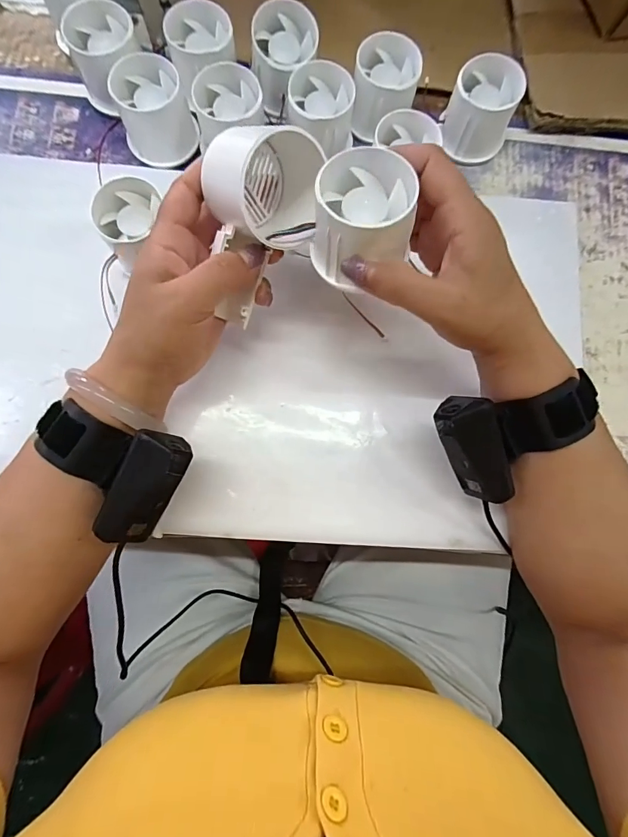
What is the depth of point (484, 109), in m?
0.318
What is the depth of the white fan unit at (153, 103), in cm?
32.6
